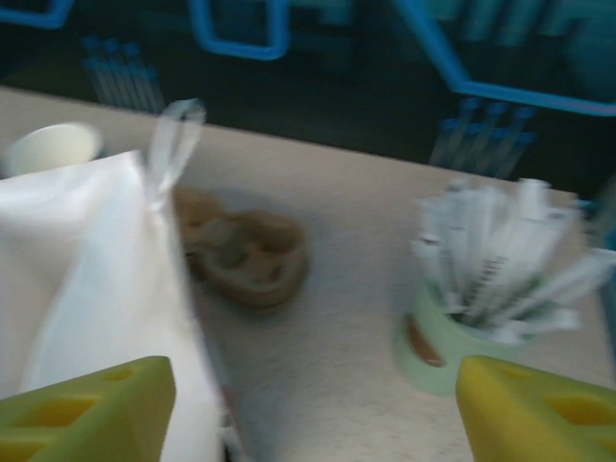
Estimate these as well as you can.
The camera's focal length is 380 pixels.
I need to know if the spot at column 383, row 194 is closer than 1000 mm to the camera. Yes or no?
yes

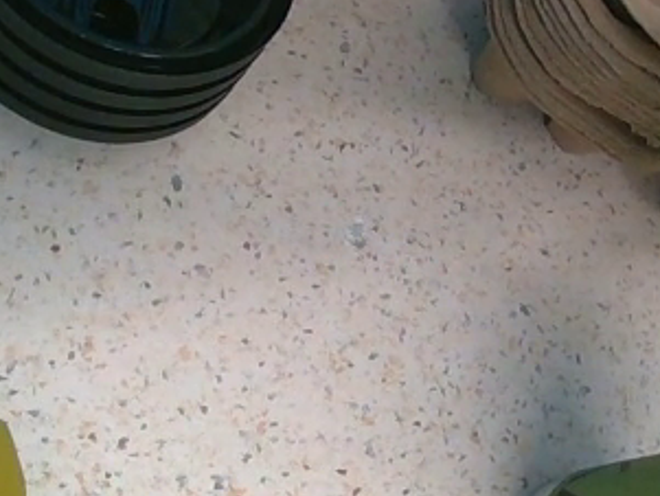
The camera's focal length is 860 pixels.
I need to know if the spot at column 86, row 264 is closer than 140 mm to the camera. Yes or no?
no

